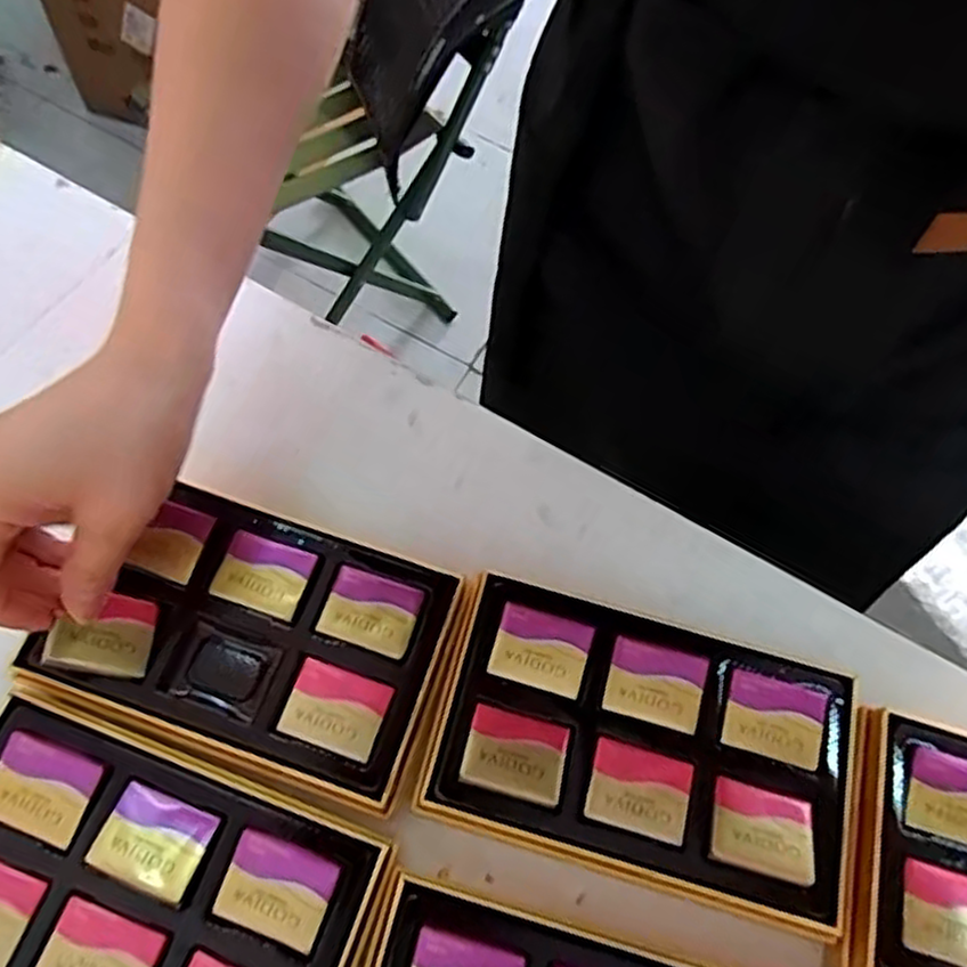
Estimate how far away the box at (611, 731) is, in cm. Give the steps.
Edges: (449, 690), (852, 806)
Actual size ≈ 17.5 cm
Size in pixels = √((852 - 449)² + (806 - 690)²) = 419 px
Focal length ≈ 820 px
Depth = focal length × actual size / size in pixels = 820 × 17.5 / 419 = 34.2 cm
